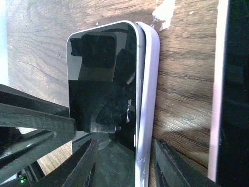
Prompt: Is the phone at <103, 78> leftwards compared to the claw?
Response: Yes

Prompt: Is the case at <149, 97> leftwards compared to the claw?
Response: No

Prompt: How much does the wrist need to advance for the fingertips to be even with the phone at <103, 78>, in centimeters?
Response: 3.0 cm

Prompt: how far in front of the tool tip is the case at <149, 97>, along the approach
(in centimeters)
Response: 0.9 cm

